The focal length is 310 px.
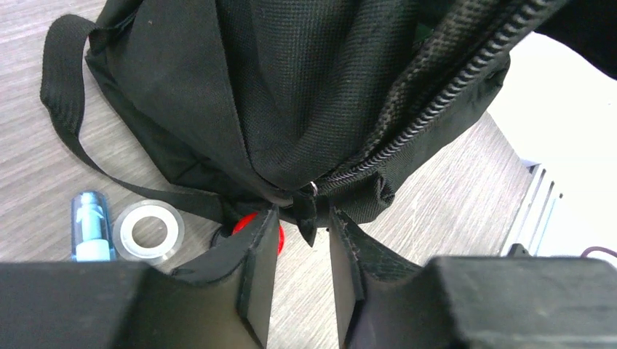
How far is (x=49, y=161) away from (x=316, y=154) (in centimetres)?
22.6

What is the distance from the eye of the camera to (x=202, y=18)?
125 millimetres

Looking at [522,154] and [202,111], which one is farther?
[522,154]

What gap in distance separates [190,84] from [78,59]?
6.19 inches

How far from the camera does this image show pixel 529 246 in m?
0.501

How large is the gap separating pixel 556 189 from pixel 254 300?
2.370 feet

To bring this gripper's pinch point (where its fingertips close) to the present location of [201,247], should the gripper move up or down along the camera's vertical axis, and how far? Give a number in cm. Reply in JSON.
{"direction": "down", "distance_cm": 4.2}

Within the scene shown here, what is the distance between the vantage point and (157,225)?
0.251 m

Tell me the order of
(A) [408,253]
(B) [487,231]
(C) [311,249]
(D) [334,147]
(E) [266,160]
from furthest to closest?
(B) [487,231] → (A) [408,253] → (C) [311,249] → (E) [266,160] → (D) [334,147]

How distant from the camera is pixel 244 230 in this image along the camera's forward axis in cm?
10.9

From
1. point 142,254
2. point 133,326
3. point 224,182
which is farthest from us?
point 224,182

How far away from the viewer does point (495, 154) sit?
1.748 feet

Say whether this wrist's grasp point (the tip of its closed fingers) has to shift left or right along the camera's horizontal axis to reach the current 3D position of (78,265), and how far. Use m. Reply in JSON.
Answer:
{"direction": "left", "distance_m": 0.022}

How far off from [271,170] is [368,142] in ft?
0.143

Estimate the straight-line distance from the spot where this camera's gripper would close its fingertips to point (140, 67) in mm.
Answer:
121

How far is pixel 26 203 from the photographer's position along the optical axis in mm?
215

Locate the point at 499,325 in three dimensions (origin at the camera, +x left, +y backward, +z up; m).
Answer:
(-0.018, -0.030, -0.014)

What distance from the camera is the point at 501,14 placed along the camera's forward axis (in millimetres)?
63

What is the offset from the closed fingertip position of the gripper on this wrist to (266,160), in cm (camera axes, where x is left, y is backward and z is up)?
(1.4, 2.2, 2.4)

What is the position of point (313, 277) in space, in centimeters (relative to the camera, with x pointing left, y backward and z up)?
(-0.5, -30.5, -9.9)

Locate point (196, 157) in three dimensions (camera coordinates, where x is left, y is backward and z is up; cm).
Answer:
(9.2, -25.7, 1.5)

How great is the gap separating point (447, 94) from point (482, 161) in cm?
49.1

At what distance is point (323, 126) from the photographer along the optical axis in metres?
0.103

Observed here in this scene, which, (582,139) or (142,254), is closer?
(142,254)

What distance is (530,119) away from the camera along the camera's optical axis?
569mm

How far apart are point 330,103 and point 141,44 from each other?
0.422ft

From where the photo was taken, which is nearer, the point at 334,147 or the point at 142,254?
the point at 334,147
